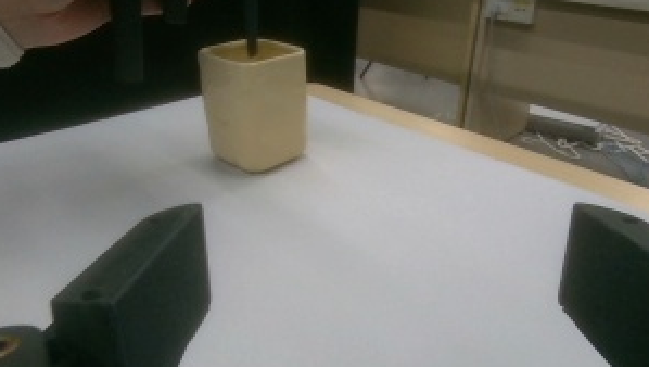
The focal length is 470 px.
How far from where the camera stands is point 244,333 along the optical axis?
11.06 inches

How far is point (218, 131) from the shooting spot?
456mm

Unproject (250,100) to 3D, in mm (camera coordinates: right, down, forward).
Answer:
(-64, -72, 418)

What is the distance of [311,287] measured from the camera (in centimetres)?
31.6

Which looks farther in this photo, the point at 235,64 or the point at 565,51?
the point at 565,51

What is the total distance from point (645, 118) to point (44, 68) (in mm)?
1561

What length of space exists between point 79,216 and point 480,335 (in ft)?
1.052

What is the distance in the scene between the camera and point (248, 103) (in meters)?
0.419

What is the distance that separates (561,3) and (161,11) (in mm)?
1443

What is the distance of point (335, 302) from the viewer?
0.303 meters

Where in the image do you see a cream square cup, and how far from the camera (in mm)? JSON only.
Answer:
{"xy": [255, 100], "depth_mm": 419}

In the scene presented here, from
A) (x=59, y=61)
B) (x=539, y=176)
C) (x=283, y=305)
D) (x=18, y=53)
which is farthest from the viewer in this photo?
(x=59, y=61)

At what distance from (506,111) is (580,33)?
599mm

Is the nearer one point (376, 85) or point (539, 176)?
point (539, 176)

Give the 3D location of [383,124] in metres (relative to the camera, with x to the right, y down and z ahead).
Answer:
(0.071, -0.071, 0.573)

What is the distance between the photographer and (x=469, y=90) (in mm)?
1782

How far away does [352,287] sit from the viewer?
1.037 feet

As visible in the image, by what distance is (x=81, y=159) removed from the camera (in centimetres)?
48.1
